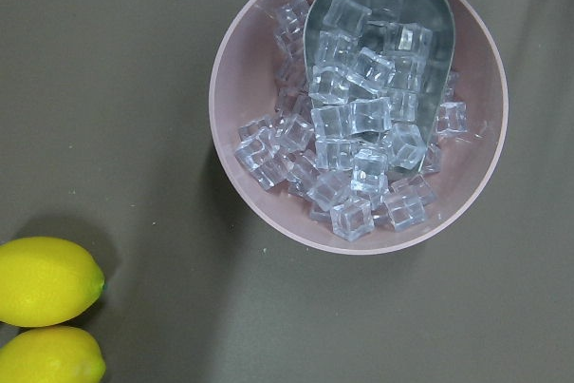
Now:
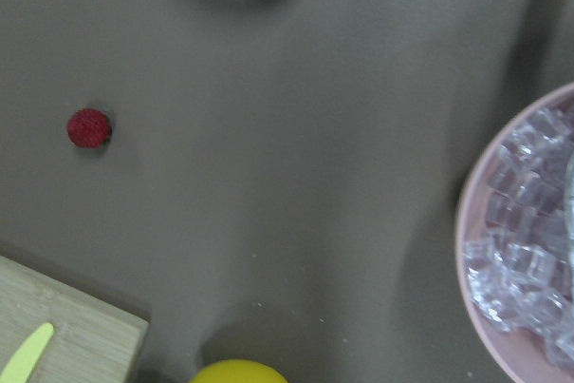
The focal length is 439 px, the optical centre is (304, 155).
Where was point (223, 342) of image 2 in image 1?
[37, 229]
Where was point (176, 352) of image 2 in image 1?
out of view
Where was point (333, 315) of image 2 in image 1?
[144, 201]
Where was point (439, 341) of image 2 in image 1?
[240, 222]
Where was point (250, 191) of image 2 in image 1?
[68, 86]
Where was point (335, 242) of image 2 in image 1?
[147, 134]
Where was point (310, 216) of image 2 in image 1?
[124, 109]
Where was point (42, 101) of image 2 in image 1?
out of view
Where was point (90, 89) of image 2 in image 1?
out of view
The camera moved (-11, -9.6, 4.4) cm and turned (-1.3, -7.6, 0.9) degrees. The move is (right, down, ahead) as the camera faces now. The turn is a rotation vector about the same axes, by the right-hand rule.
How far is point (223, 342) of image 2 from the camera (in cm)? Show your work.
In image 1: (37, 229)
Lens distortion: small
With the camera's turn undone = (37, 229) rotated by (1.3, 7.6, -0.9) degrees = (113, 218)
Disparity in y = 218 - 342 = -124 px
Pixels from centre = 218 - 155 = 63 px
Depth = (focal length · move down - pixels from centre · move ahead) / disparity = (439 · (-9.6) - 63 · 4.4) / (-124) = (-4214.4 - 277.2) / (-124) = -4491.6 / (-124) = 36.2 cm
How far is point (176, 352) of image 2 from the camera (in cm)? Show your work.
In image 1: out of view, so can't triangulate
Depth ≈ 36.5 cm
